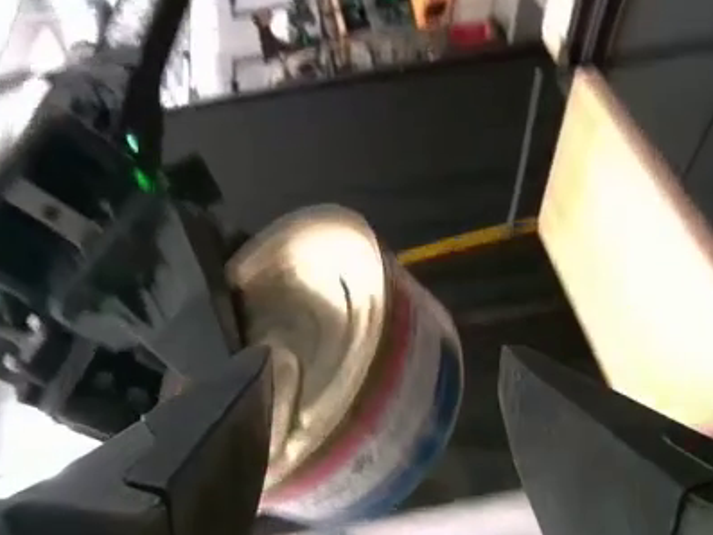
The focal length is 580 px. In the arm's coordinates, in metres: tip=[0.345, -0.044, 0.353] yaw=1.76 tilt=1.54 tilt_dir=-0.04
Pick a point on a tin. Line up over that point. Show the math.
Tin: at (352, 327)
Where the gripper would land: right of the image
Error right in the image ≈ 0.001 m
Error up in the image ≈ -0.042 m
Image right, in the arm's axes = (cos(yaw), sin(yaw)) = (cos(1.76), sin(1.76)) = (-0.188, 0.982)
Image up, in the arm's axes = (-sin(yaw), cos(yaw)) = (-0.982, -0.188)
Move = error right × image right + error up × image up = 0.001 × (-0.188, 0.982) + (-0.042) × (-0.982, -0.188) = (0.041, 0.009) m
Target = tip + move = (0.345, -0.044) + (0.041, 0.009) = (0.386, -0.035) m
Distance to move = √(0.041² + 0.009²) = 0.042 m
Already lined up (within 0.02 m)? 0.042 ≥ 0.02, so no
